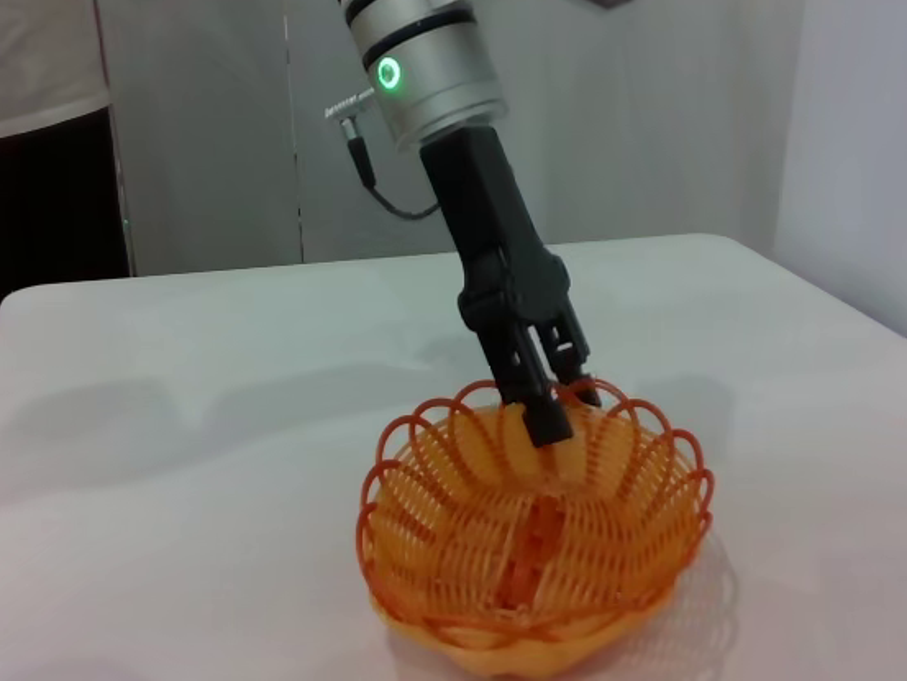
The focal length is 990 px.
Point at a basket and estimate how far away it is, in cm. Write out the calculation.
Pixel: (512, 557)
Endpoints: (356, 529), (707, 529)
Span in the image = 707 − 356 = 351 px
Real span ≈ 14.4 cm
Distance from the camera = focal length × real span / span in the image = 990 × 14.4 / 351 = 40.6 cm
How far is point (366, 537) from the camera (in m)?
0.426
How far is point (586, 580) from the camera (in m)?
0.430
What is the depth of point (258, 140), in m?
2.043
